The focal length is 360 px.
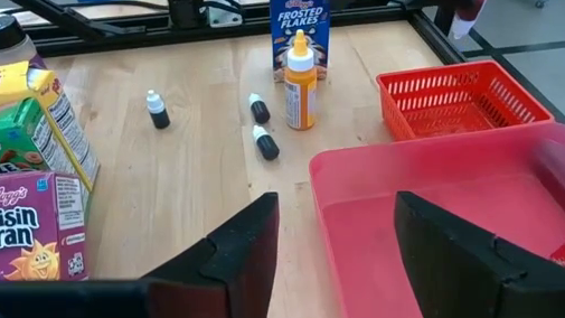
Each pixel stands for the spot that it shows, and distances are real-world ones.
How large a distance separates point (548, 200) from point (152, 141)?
16.76 inches

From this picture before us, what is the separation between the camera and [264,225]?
8.4 cm

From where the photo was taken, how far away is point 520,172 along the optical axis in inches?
14.27

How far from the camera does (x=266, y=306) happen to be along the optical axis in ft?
0.294

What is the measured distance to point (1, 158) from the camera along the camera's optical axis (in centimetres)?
28.3

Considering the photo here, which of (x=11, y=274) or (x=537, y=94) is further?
(x=537, y=94)

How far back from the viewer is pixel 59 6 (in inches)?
20.38

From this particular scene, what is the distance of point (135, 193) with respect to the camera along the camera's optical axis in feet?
1.240

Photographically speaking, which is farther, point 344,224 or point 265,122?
point 265,122

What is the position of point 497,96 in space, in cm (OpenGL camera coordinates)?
(25.2, 7.3, -40.7)

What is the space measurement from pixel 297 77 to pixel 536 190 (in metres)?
0.269

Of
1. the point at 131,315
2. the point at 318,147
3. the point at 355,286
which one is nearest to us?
the point at 131,315

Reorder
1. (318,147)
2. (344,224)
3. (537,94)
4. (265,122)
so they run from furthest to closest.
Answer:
1. (537,94)
2. (265,122)
3. (318,147)
4. (344,224)

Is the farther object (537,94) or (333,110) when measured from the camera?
(537,94)

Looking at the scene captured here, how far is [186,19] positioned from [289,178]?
0.327 metres

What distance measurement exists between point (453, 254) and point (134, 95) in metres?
0.486

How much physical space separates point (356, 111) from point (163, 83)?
10.47 inches

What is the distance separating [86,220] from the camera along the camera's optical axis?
0.355m

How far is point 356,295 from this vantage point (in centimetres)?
29.8

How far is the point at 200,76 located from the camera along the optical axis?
51.1cm

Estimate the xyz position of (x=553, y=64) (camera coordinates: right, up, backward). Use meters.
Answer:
(1.507, 0.525, -1.904)

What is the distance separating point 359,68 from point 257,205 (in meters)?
0.453

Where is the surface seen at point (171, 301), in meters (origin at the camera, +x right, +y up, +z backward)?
(-0.012, -0.016, -0.041)
